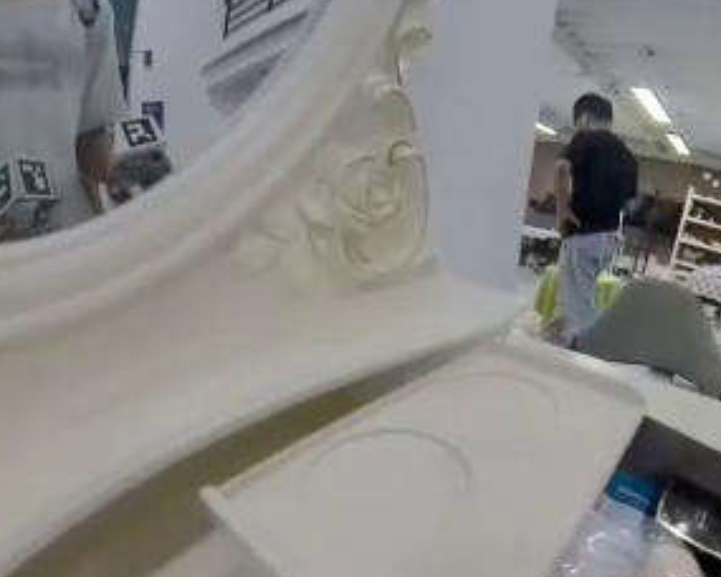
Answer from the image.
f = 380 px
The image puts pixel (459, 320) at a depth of 33.5 centimeters.
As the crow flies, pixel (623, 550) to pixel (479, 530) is 11.1 centimeters.
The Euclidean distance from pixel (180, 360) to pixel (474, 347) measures 22.0 centimeters.
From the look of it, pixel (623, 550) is 14.3 centimeters from the camera.
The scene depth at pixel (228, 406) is 21.8 centimeters.
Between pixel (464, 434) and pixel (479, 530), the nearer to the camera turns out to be pixel (479, 530).
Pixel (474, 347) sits 31.0 centimeters from the camera.
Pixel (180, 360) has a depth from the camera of 28.2 centimeters.
